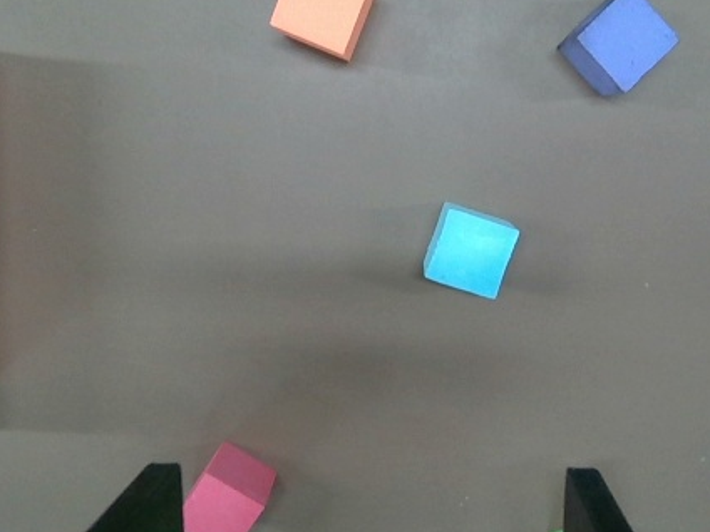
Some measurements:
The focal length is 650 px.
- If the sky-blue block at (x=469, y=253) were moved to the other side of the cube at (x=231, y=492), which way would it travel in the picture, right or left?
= left
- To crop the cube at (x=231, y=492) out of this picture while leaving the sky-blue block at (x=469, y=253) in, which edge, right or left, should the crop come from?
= left
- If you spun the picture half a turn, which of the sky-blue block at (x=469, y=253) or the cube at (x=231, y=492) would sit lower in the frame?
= the sky-blue block
